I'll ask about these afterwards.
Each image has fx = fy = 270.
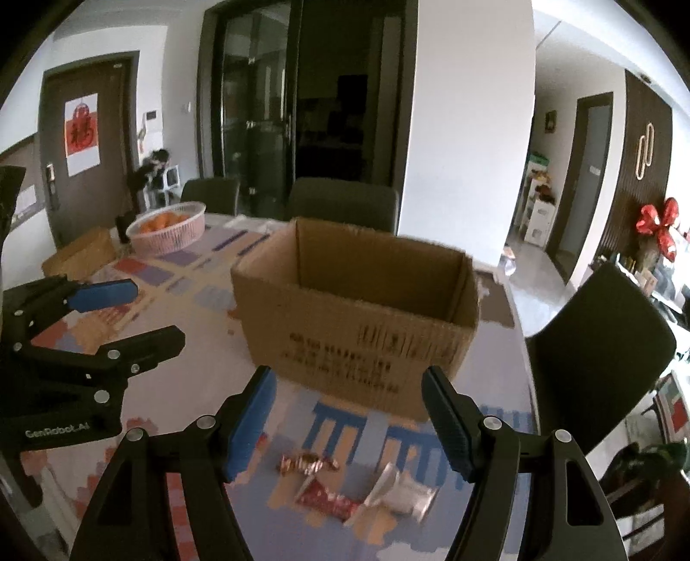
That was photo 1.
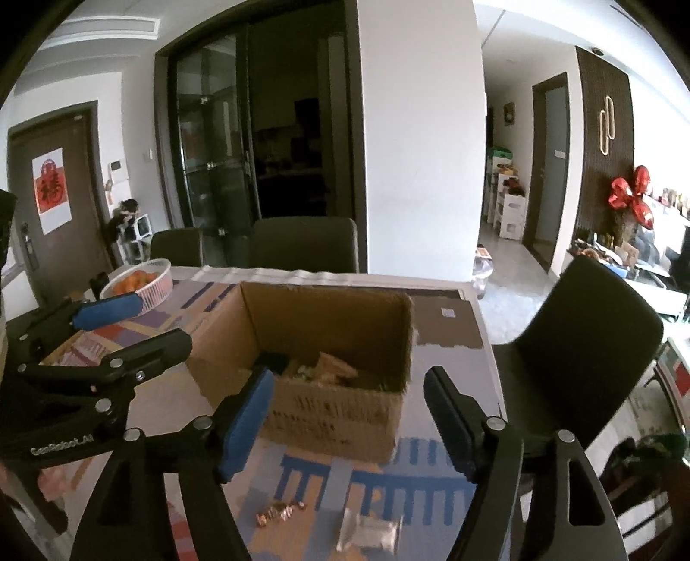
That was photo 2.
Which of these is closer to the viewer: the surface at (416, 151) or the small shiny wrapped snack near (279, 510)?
The small shiny wrapped snack near (279, 510)
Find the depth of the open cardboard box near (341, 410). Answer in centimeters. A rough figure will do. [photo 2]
21 cm
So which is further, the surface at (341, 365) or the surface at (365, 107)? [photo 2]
The surface at (365, 107)
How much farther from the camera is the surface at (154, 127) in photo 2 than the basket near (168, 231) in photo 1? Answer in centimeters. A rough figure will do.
75 cm
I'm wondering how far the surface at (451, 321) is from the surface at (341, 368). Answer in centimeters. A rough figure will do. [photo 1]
15 cm
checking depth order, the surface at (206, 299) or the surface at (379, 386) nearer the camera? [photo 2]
The surface at (379, 386)
